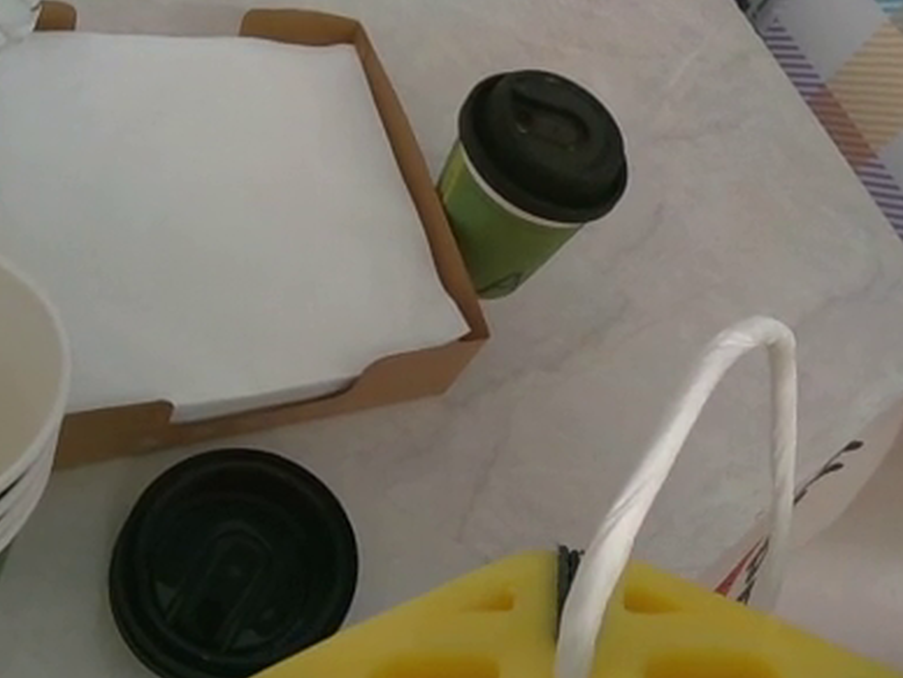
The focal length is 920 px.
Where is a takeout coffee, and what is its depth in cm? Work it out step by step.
Location: (539, 177)
Edges: (451, 225), (601, 100)
Apparent size = √((601 - 451)² + (225 - 100)²) = 195 px
True size ≈ 9.7 cm
Depth = focal length × true size / apparent size = 920 × 9.7 / 195 = 45.8 cm
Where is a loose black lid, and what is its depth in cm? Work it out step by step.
Location: (230, 567)
Edges: (116, 621), (340, 504)
Apparent size = √((340 - 116)² + (621 - 504)²) = 253 px
True size ≈ 9.1 cm
Depth = focal length × true size / apparent size = 920 × 9.1 / 253 = 33.1 cm
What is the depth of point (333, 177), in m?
0.458
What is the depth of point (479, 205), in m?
0.436
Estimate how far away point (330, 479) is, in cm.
41.4
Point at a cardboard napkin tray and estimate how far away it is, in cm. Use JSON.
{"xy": [444, 370], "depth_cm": 44.2}
